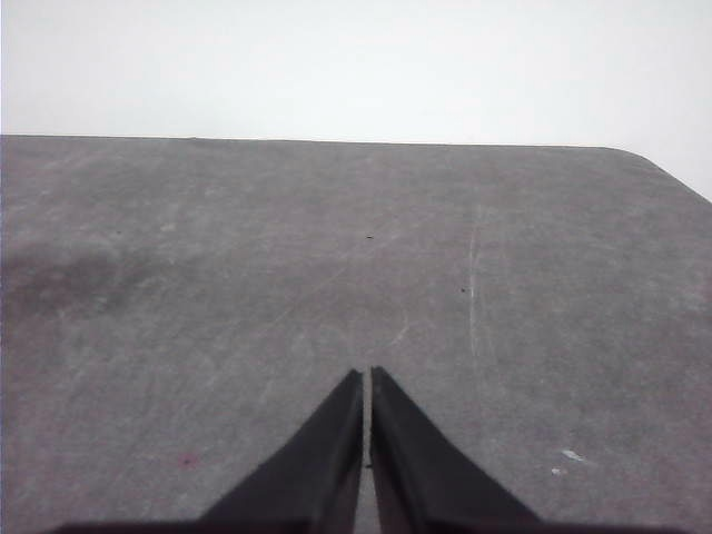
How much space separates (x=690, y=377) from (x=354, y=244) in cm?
26.6

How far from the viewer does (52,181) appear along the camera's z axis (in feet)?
1.82

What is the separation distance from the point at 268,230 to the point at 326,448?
0.40m

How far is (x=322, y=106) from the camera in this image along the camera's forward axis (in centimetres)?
68.1

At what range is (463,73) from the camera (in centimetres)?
65.8

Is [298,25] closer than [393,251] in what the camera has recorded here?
No

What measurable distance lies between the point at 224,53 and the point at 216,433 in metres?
0.54

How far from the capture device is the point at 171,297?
1.214 feet

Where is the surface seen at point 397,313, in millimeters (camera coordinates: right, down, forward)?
(23, 34, 361)

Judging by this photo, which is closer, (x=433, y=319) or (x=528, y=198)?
(x=433, y=319)

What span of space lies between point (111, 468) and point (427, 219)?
34.4cm

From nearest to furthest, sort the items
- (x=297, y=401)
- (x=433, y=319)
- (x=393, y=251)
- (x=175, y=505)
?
(x=175, y=505)
(x=297, y=401)
(x=433, y=319)
(x=393, y=251)

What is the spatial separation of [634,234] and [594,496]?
315 millimetres

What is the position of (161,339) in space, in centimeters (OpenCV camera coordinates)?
(-13.3, 4.8, 32.9)

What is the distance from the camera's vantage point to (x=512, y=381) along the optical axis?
1.000ft

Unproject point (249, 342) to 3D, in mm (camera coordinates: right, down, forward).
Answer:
(-76, 50, 329)

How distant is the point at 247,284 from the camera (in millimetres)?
388

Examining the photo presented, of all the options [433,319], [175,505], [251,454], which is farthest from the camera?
[433,319]

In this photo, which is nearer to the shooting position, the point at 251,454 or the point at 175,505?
the point at 175,505

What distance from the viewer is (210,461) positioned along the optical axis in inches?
9.86

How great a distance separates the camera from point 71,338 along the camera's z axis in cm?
32.8

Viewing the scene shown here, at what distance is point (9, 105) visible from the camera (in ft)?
2.24

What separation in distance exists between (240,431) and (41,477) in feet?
0.30
